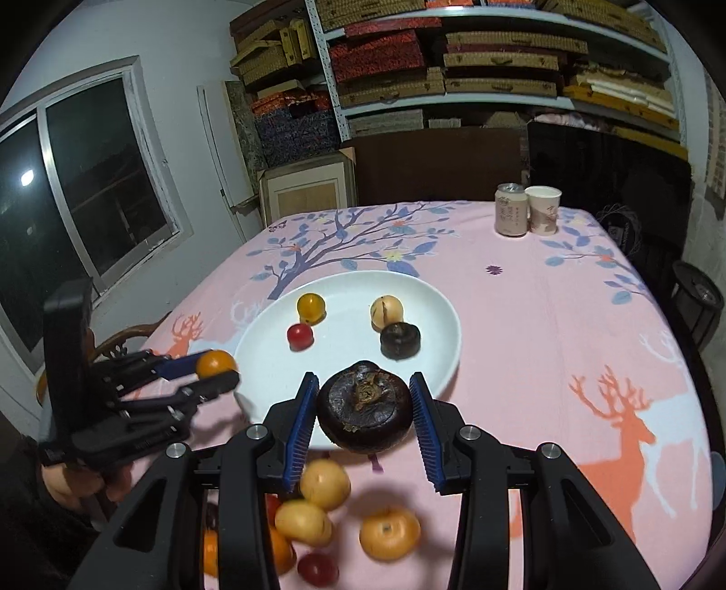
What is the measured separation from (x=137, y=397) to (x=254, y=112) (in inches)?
70.76

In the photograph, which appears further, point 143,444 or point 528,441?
point 528,441

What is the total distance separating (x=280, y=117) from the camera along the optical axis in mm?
1351

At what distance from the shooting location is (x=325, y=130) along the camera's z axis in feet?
4.37

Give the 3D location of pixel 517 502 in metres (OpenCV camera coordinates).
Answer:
(0.118, 0.150, 0.154)

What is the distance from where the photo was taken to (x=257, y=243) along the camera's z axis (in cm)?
66.6

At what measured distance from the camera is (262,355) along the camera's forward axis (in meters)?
0.33

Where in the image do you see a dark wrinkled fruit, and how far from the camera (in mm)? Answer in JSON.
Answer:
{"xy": [364, 412], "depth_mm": 101}

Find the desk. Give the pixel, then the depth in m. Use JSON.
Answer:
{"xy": [545, 318], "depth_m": 0.296}

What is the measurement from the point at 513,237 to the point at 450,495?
1.498 feet

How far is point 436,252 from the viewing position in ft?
1.52

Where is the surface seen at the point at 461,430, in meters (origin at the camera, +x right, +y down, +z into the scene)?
(0.030, 0.038, 0.079)

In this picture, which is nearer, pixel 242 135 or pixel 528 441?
pixel 528 441

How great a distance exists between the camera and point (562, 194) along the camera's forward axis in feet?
3.09

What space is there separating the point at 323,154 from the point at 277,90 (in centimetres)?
56.2

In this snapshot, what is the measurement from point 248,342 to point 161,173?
1.38 m

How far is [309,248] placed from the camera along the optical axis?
1.873ft

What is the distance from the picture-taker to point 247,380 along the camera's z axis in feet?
0.94

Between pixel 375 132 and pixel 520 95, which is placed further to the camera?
pixel 375 132
